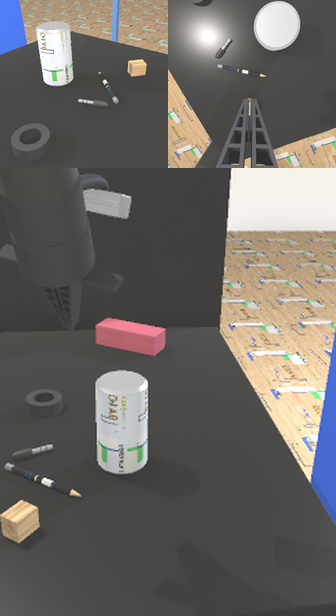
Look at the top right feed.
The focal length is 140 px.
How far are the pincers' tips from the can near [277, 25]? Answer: around 13.0 cm
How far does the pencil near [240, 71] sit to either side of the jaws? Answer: left 2.9 cm
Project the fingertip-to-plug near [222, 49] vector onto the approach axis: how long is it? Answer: around 21.8 cm
